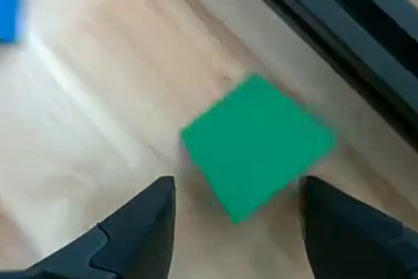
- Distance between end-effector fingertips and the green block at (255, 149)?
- 1.6cm away.
